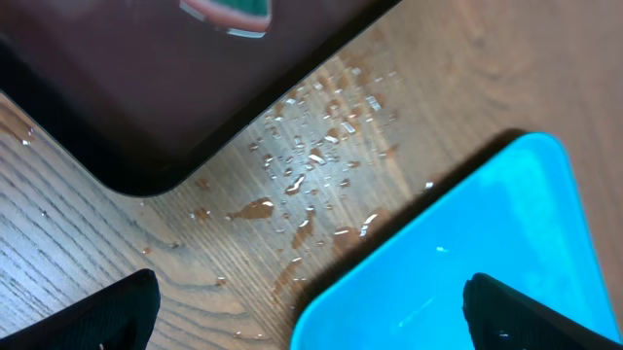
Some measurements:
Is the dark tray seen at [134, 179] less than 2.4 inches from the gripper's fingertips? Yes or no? No
